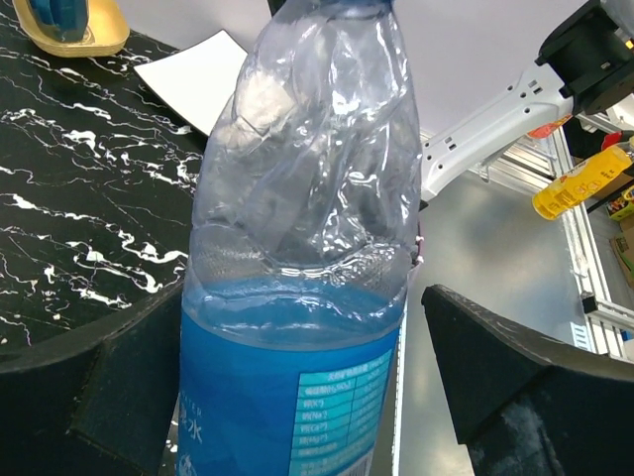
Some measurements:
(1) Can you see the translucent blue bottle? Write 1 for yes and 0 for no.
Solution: 1
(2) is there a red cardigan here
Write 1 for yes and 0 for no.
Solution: 0
